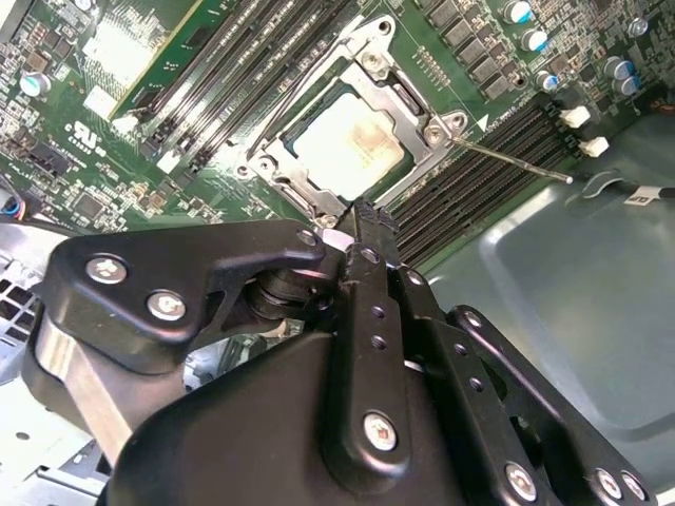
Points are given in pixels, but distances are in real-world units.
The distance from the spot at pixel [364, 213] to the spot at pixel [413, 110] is 6.9 cm.
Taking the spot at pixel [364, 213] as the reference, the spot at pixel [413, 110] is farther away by 3.8 cm.
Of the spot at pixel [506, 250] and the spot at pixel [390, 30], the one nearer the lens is the spot at pixel [390, 30].
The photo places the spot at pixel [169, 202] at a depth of 22.1 cm.
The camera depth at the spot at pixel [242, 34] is 17.6 cm.
